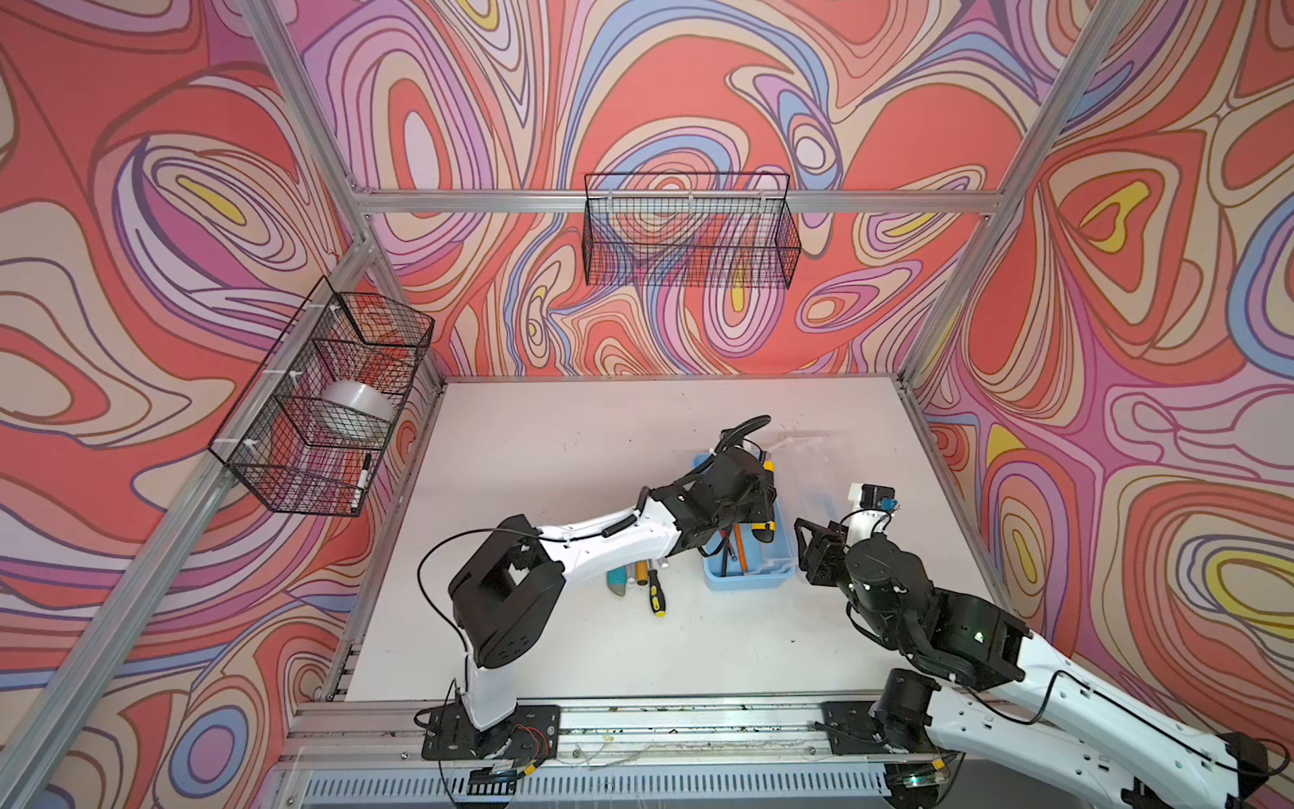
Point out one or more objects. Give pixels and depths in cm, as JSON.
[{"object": "grey tape roll", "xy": [358, 413], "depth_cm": 71.2}]
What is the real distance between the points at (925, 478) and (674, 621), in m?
0.62
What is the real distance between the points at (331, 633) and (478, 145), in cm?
89.1
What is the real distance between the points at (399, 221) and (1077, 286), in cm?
118.7
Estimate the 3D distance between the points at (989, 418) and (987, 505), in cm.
17.4
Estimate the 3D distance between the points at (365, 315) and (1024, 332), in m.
1.24
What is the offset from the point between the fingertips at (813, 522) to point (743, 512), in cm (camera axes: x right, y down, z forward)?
-10.1, -1.4, 0.8
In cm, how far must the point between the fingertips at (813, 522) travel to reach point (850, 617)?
14.6
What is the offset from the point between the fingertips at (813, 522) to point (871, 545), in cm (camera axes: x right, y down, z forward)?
0.1, -1.3, -18.8
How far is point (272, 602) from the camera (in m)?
0.73
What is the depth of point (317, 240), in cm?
84.1
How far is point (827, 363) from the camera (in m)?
1.26
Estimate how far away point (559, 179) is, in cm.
92.4
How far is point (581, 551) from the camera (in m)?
0.51
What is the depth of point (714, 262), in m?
1.05
